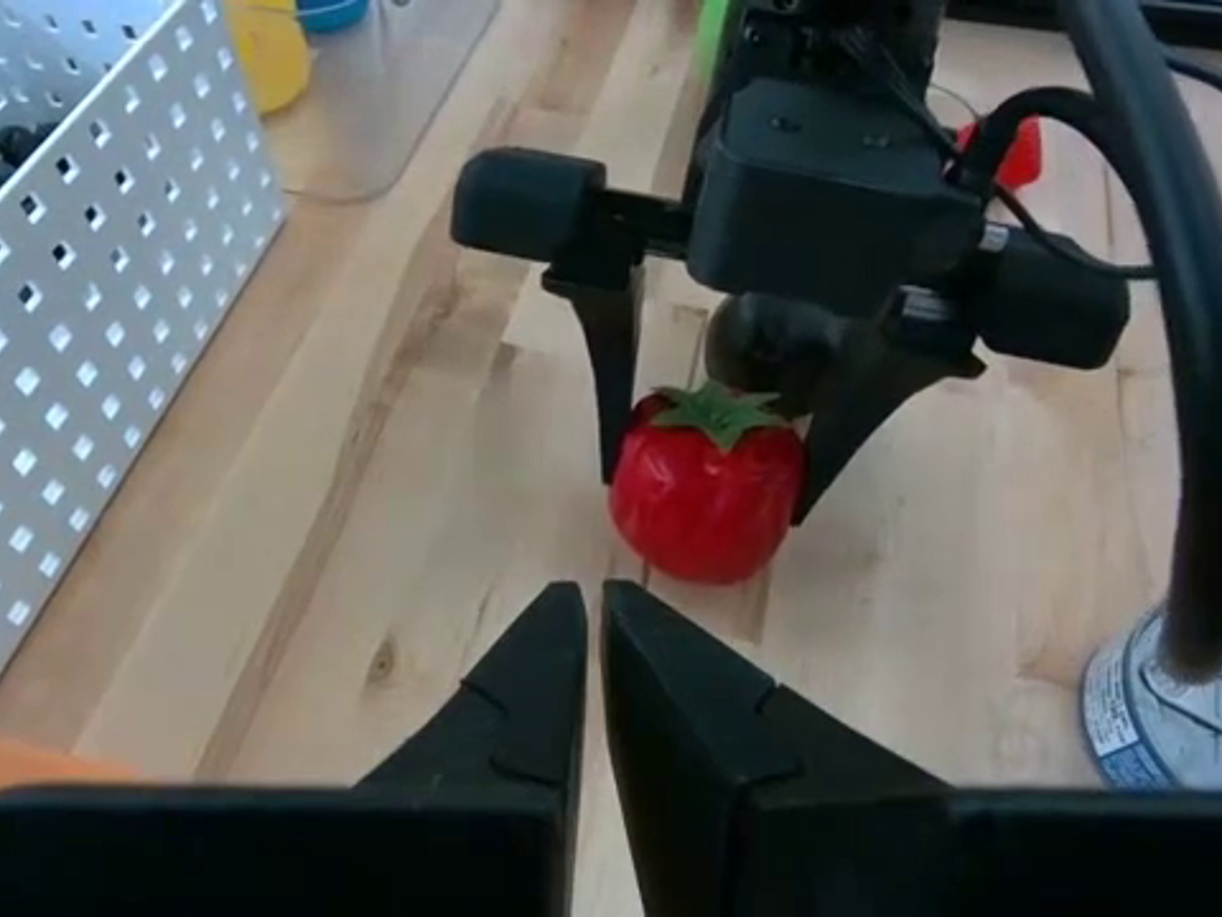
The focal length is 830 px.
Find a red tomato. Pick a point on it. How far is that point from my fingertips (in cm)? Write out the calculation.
Where the fingertips would meet: at (592, 610), depth ≈ 11.0 cm
Red tomato: at (703, 497), depth ≈ 25.8 cm
Forward = object depth − fingertip depth = 25.8 − 11.0 = 14.8 cm
Right of the fingertips ≈ 4.9 cm
Down from the fingertips ≈ -0.9 cm
Straight-line distance = √(forward² + right² + down²) = √(14.8² + 4.9² + (-0.9)²) = 15.6 cm
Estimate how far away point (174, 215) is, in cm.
32.8
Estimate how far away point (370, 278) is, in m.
0.40
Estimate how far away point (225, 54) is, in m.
0.34
